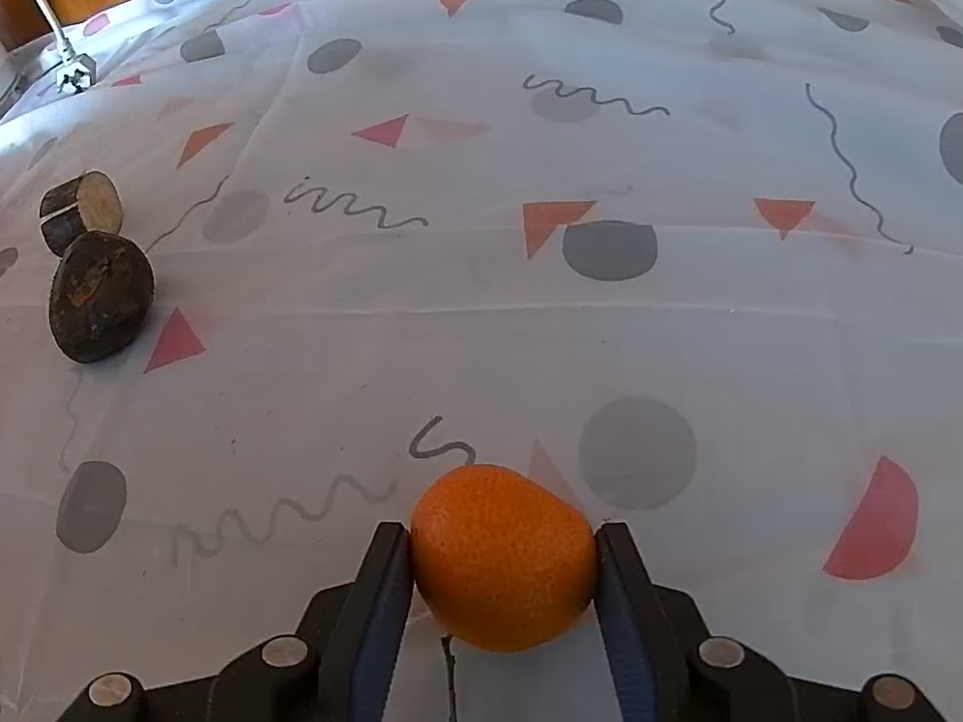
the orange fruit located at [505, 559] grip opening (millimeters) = 39
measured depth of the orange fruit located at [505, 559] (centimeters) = 11
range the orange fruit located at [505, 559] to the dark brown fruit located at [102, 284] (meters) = 0.17
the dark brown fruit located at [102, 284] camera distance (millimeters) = 177
